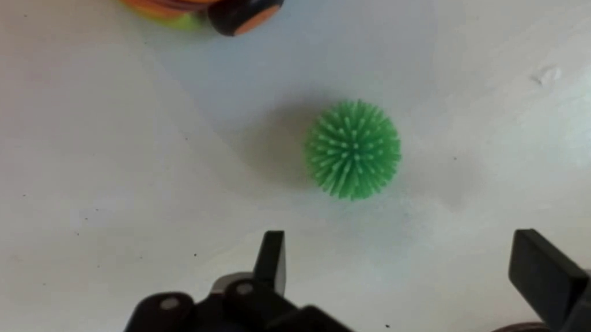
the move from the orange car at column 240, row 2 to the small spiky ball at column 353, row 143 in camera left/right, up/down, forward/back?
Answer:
Right: 1.6 in, then down: 1.8 in, then forward: 0.7 in
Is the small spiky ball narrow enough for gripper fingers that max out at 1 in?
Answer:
No
